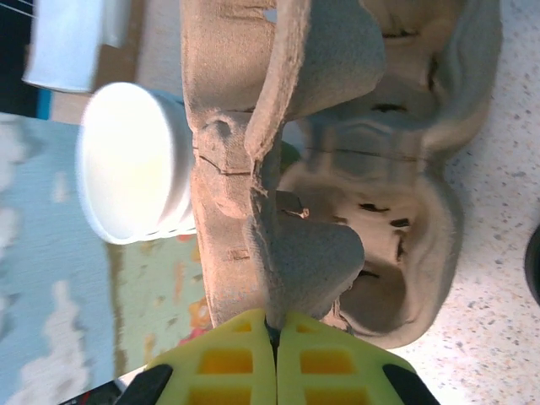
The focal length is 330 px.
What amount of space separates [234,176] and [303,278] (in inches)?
1.25

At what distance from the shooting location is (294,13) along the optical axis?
0.064 m

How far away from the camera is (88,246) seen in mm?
239

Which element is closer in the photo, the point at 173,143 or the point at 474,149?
the point at 173,143

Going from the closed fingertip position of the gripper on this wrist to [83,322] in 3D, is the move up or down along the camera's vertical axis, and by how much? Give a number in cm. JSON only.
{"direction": "down", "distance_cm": 5.4}

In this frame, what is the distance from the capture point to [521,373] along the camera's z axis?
222 mm

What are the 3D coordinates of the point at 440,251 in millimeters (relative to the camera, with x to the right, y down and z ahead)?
(82, 22, 158)

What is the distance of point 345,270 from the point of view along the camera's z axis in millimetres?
100

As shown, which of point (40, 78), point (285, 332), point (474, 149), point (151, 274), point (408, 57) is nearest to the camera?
point (285, 332)

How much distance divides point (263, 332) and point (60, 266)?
0.677 feet

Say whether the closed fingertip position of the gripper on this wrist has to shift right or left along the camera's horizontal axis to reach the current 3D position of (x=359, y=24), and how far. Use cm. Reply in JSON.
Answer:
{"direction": "right", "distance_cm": 2.1}

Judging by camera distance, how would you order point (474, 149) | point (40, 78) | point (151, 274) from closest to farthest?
point (474, 149) < point (151, 274) < point (40, 78)

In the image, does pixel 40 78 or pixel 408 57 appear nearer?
pixel 408 57

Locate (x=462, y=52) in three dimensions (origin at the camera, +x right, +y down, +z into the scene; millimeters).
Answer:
(89, -71, 151)

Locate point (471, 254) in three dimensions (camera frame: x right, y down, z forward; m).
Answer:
(0.144, 0.035, 0.237)

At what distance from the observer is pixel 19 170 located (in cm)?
19.5

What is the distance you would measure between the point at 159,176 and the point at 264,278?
0.366 feet

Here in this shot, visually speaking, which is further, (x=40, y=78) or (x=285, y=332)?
(x=40, y=78)

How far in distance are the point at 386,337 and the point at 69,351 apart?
0.737ft

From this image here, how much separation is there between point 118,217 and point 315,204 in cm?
12.5

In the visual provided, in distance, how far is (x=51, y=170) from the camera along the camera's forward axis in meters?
0.208

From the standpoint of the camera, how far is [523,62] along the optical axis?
0.712ft

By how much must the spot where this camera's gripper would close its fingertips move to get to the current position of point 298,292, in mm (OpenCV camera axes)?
(5, -13, -10)

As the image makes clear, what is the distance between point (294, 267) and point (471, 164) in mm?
210

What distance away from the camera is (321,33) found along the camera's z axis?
0.232 ft

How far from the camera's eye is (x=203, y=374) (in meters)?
0.061

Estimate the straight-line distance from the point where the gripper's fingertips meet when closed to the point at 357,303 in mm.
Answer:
117
